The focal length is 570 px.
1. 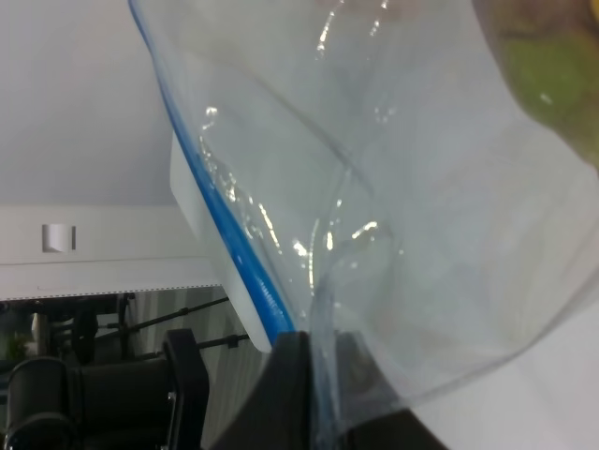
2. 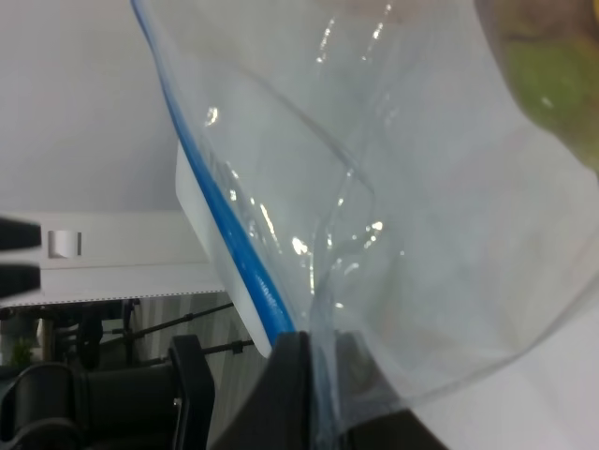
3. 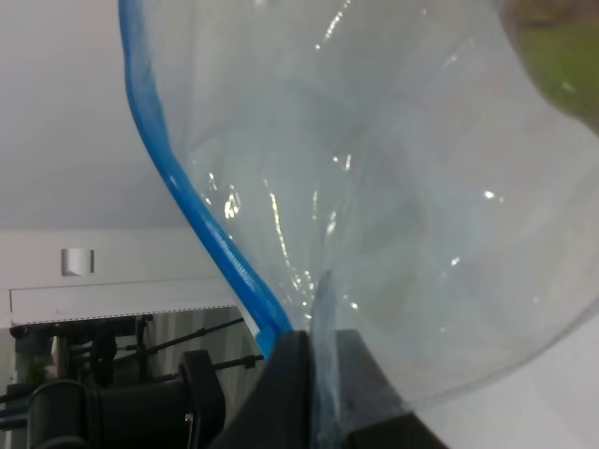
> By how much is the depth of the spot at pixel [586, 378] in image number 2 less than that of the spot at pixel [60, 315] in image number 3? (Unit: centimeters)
108.1 cm
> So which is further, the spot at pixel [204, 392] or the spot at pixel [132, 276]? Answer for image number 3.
the spot at pixel [132, 276]
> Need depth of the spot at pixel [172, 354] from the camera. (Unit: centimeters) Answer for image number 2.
54.5 cm
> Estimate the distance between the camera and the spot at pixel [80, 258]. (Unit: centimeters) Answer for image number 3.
124.7 cm
